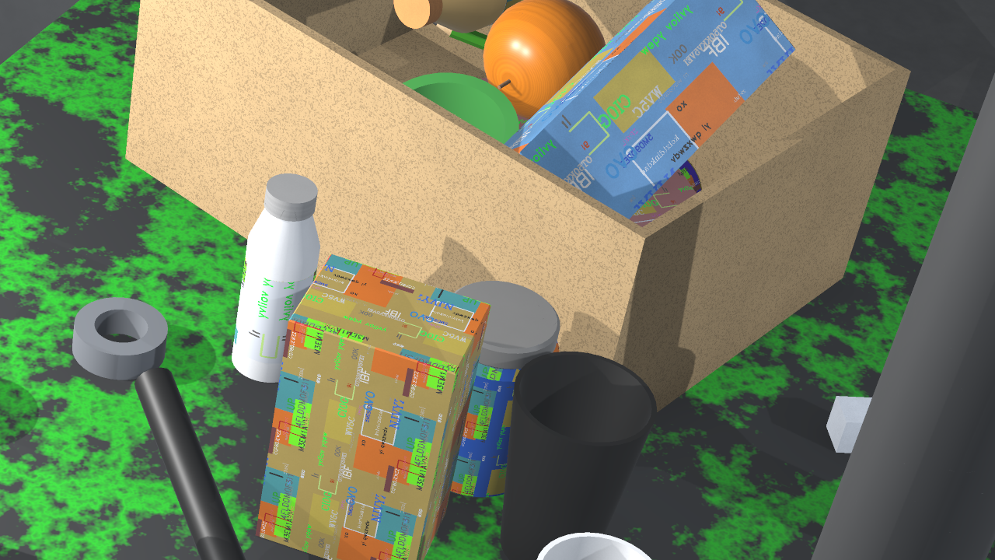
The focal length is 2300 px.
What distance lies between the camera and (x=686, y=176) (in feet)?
5.163

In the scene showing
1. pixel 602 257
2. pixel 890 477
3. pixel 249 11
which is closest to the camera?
pixel 890 477

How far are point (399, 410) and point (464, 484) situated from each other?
13.7cm

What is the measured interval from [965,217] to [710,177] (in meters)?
0.804

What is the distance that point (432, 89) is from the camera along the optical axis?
147.2 centimetres

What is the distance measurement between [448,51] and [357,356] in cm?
58.2

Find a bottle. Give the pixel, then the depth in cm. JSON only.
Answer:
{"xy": [275, 274], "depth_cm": 135.2}

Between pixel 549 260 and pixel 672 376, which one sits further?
pixel 672 376

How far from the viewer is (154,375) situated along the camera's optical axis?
127.2cm

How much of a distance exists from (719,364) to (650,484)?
0.437ft

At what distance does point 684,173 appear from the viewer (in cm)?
157.3

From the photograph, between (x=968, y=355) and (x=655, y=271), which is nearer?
(x=968, y=355)

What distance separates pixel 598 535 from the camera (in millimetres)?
1227

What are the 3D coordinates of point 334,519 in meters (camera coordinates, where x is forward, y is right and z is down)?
(1.269, -0.090, 0.132)

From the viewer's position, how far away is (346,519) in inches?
49.86

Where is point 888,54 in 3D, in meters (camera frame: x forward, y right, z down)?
(3.597, 0.610, -0.353)

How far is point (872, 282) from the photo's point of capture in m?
1.600

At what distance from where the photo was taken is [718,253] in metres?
1.392
